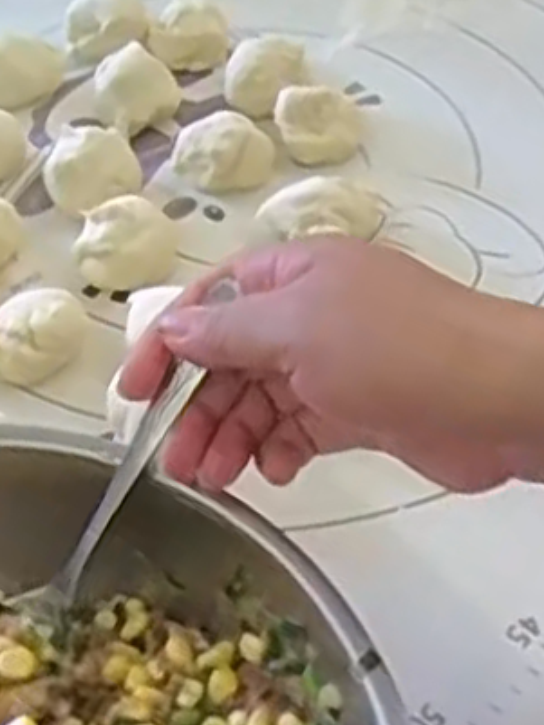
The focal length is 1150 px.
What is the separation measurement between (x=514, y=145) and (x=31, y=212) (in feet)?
0.825

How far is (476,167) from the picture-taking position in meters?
0.590

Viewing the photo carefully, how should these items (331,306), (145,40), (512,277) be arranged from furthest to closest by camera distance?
(145,40) → (512,277) → (331,306)

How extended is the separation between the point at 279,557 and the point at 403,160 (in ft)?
0.981

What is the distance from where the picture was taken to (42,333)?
480 millimetres

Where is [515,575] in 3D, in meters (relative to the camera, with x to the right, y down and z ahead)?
(0.089, 0.078, 0.433)

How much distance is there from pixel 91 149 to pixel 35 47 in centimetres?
11.0

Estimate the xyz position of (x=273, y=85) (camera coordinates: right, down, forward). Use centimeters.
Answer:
(0.1, -14.4, 59.8)

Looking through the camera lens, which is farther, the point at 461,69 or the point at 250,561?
the point at 461,69

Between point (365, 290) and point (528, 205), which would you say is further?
point (528, 205)

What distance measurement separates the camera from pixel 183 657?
36.7cm

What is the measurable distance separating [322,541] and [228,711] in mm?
98

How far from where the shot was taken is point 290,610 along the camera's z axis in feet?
1.158

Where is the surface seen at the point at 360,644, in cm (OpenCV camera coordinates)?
(2.5, 8.0, 33.2)

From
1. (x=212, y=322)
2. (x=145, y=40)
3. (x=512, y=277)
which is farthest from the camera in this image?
(x=145, y=40)

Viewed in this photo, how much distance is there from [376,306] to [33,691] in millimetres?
158

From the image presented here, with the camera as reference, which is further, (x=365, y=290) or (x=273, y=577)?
(x=273, y=577)

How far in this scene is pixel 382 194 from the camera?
0.580 meters

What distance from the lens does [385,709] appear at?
32.1cm

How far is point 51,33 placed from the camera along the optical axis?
0.694 m

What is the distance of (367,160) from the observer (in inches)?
23.52

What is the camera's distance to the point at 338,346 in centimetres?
31.4

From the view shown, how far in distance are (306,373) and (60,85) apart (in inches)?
15.06
